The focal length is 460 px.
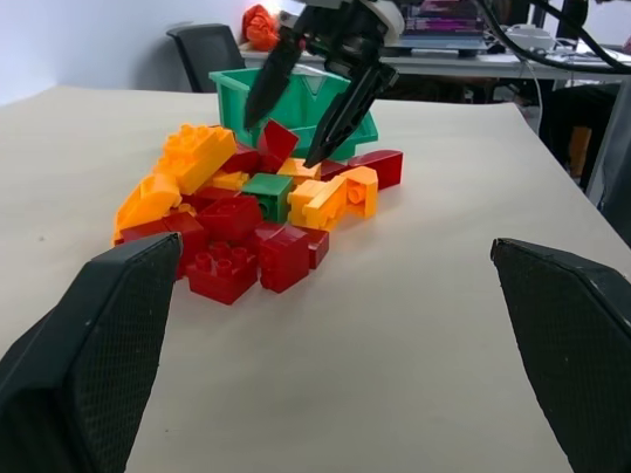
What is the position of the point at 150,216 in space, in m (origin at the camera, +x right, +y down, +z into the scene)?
(-0.106, -0.013, 0.293)

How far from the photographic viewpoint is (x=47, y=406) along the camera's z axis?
57 millimetres

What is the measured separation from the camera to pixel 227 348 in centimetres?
24.6

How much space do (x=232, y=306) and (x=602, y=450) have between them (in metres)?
0.23

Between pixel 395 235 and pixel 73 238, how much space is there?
24.8 centimetres

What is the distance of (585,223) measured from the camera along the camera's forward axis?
15.09 inches

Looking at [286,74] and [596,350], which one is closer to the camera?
[596,350]

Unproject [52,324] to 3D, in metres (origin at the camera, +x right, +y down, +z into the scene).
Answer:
(-0.036, 0.012, 0.063)

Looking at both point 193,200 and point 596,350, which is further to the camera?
point 193,200

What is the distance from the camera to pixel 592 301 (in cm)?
7.1

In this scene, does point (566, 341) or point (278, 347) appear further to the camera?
point (278, 347)

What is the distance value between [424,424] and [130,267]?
6.65 inches

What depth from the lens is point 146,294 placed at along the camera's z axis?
0.08 metres

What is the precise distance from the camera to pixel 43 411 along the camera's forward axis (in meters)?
0.06

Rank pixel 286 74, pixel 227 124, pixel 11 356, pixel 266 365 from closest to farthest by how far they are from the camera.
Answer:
pixel 11 356, pixel 266 365, pixel 286 74, pixel 227 124

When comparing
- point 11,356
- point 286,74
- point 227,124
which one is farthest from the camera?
point 227,124

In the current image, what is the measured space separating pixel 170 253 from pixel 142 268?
1.7 cm

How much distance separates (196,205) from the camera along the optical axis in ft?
1.04

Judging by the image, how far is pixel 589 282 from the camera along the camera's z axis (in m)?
0.07

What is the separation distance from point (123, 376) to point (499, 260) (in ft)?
0.26

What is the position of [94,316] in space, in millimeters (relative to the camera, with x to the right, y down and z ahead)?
(-31, 11, 64)

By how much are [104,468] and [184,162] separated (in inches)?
10.71

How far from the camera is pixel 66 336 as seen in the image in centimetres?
6.1
